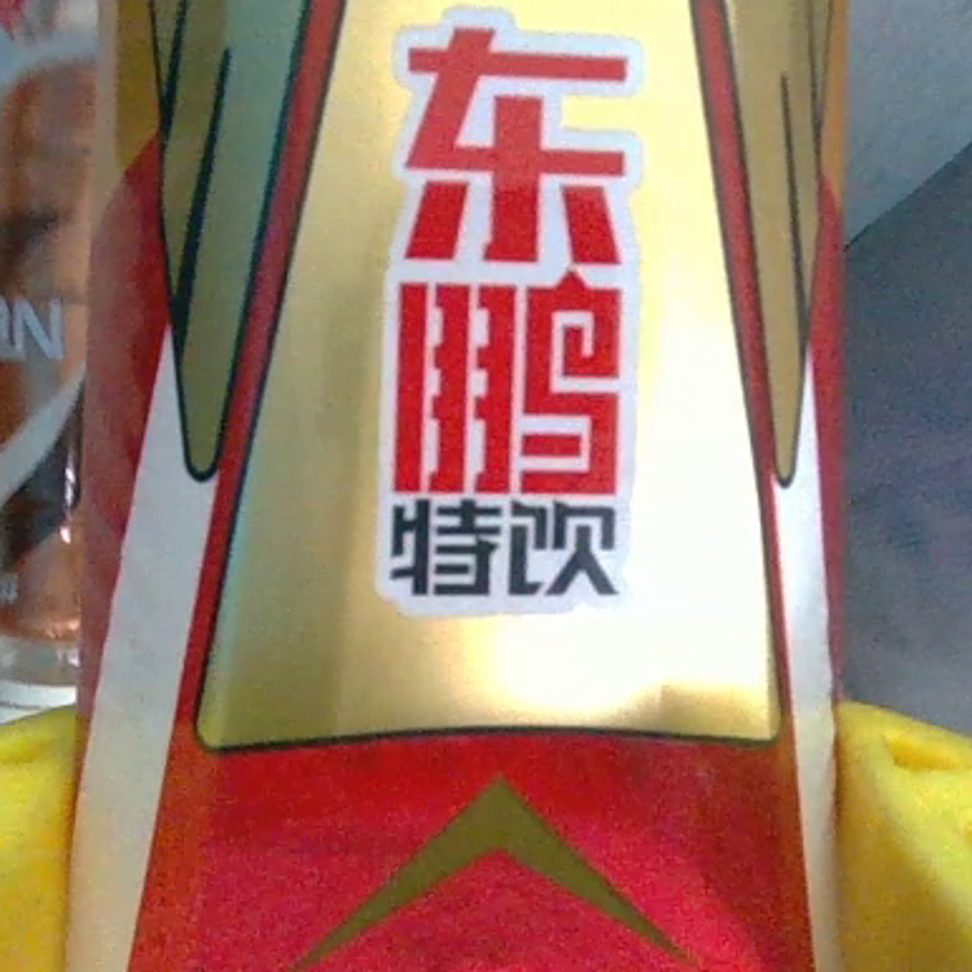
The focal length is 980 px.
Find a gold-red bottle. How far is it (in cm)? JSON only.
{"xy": [462, 416], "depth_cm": 6.6}
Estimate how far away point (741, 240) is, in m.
0.070
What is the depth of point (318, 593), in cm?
6.5
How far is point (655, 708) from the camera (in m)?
0.067
